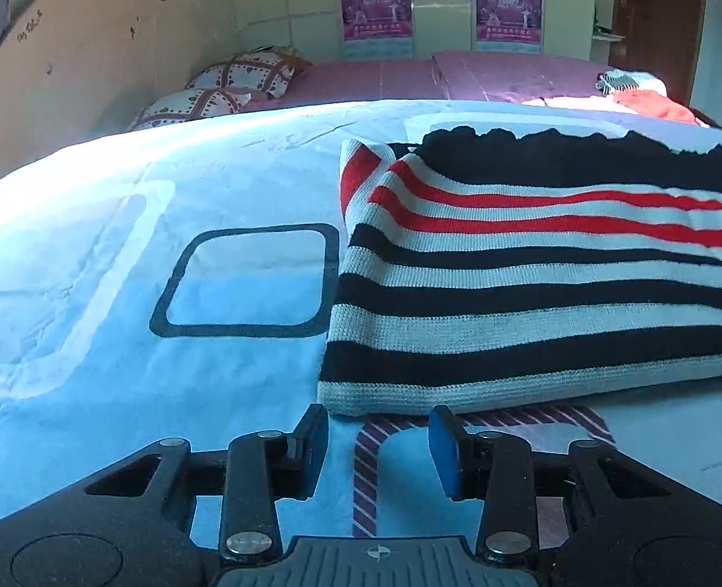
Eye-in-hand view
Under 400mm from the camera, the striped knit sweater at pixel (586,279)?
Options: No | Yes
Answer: Yes
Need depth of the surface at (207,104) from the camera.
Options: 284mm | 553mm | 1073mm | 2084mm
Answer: 1073mm
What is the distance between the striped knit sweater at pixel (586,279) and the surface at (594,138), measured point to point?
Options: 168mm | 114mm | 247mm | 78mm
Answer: 247mm
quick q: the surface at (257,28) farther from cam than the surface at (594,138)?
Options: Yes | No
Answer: Yes
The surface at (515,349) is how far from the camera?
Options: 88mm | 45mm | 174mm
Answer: 174mm
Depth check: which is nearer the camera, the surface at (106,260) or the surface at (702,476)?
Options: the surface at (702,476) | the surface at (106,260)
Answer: the surface at (702,476)
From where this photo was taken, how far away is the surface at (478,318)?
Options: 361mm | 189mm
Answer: 189mm
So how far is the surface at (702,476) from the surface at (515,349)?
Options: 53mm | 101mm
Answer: 101mm
